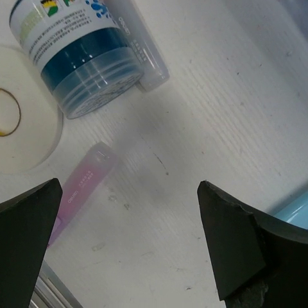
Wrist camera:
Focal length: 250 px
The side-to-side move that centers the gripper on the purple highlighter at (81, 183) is 4.6 centimeters to the left.
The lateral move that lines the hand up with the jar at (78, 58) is 3.0 centimeters to the left.
